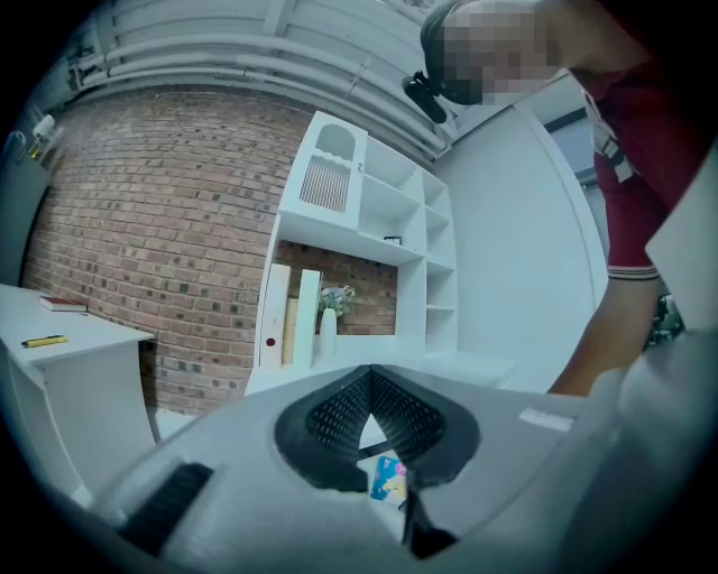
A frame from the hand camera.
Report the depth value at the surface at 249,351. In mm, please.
686 mm
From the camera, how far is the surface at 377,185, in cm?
79.4 cm
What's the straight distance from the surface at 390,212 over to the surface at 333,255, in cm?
45.9 cm
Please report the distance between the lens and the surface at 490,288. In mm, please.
1073 mm
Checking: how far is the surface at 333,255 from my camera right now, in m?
0.935 m
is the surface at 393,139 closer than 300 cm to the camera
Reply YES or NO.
YES
